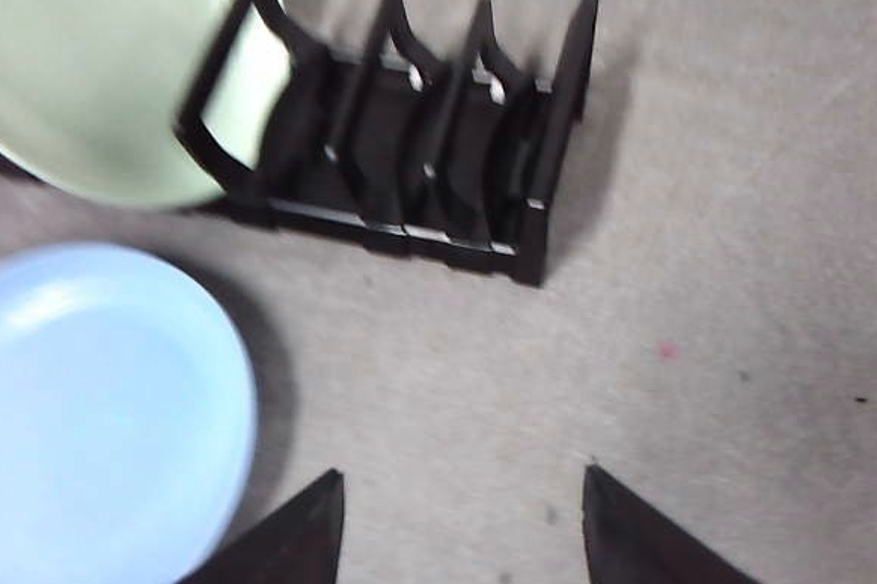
* **the blue plate at pixel (94, 437) horizontal side vs hand:** Left.
* **forward distance from the gripper tips along the approach axis to the blue plate at pixel (94, 437):** 0.19 m.
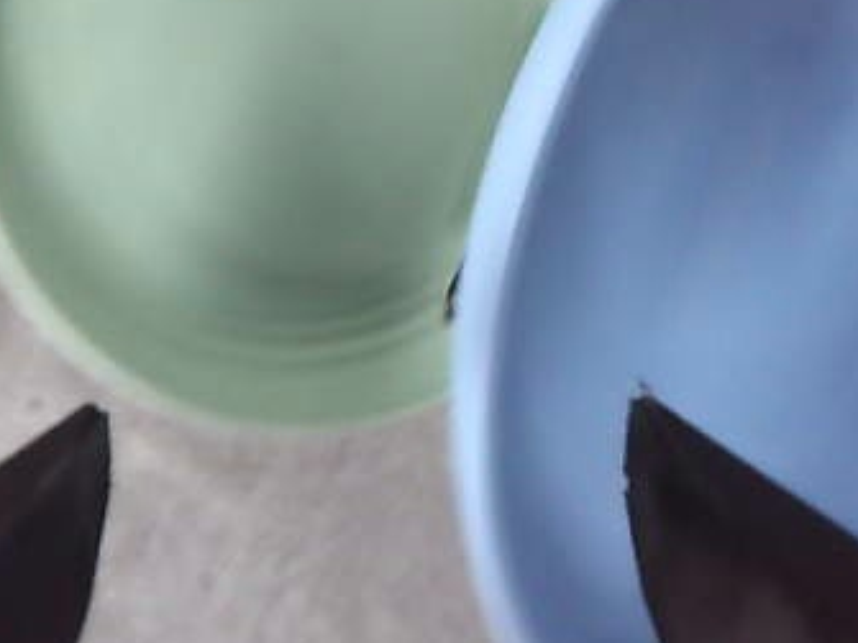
* **the blue plate at pixel (802, 170) horizontal side vs hand:** Right.
* **forward distance from the gripper tips along the approach axis to the blue plate at pixel (802, 170):** 0.10 m.
